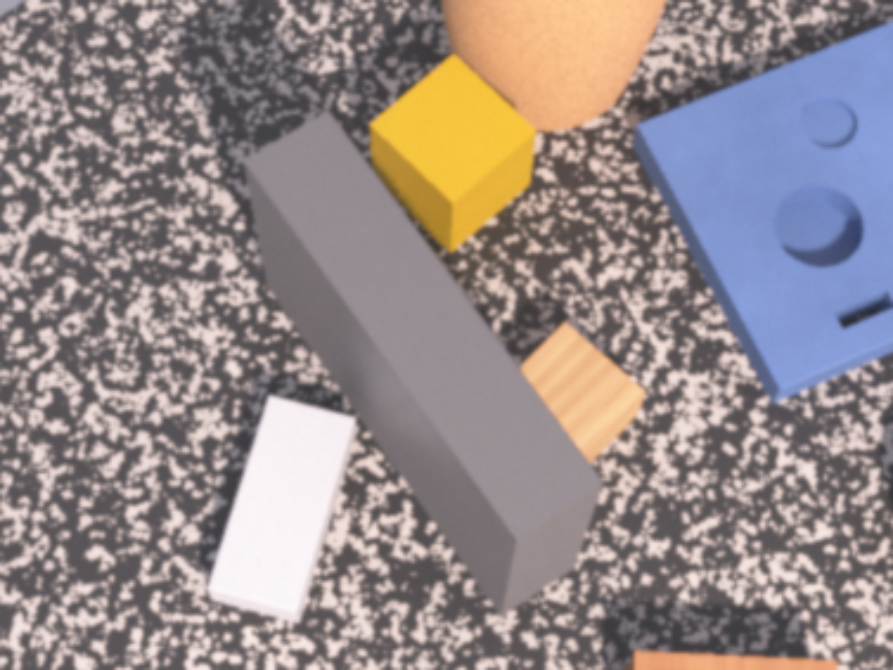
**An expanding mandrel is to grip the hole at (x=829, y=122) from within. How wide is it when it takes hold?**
2 cm

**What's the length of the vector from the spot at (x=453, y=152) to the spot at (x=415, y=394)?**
13 cm

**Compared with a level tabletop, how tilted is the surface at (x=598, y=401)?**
0°

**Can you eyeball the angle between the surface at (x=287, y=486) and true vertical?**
90°

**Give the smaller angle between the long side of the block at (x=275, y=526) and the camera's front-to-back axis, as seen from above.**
13°

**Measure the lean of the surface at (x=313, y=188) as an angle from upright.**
90°

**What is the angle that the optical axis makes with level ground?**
68°

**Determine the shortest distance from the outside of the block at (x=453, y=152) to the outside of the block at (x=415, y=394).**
3 cm

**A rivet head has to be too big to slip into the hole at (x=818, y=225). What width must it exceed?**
4 cm

